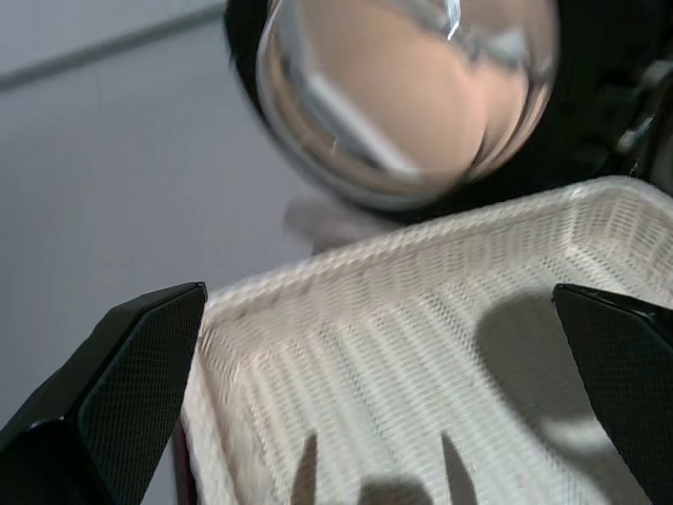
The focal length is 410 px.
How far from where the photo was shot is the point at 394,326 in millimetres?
344

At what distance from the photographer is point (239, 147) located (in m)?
1.044

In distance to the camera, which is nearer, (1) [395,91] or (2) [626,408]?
(2) [626,408]

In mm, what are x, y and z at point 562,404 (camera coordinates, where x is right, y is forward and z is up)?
(168, 301, -109)

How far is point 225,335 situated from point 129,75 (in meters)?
1.389

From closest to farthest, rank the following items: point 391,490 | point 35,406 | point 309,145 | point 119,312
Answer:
point 35,406
point 119,312
point 391,490
point 309,145

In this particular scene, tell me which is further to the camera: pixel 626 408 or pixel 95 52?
pixel 95 52

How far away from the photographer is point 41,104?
1.316 meters

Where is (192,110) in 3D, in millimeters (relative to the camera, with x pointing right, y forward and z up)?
(-404, 1179, 415)

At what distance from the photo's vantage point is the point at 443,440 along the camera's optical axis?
0.946ft

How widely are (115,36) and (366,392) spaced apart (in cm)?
173.6

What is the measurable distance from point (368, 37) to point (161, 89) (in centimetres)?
114.0

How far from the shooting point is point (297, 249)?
0.811 m

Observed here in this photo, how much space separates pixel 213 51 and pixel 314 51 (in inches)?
47.48

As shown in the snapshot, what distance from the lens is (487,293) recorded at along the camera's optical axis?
36.1 cm

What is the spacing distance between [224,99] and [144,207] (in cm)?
44.4

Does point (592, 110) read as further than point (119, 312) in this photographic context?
Yes

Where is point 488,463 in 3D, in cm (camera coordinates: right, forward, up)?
(10.5, 27.8, -14.1)

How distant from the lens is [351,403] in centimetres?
30.4

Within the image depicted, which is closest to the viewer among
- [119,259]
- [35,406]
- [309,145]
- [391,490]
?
[35,406]

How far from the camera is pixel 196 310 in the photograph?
0.350 feet

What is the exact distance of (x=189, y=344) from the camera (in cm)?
10.3

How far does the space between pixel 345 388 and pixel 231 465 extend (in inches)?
4.05
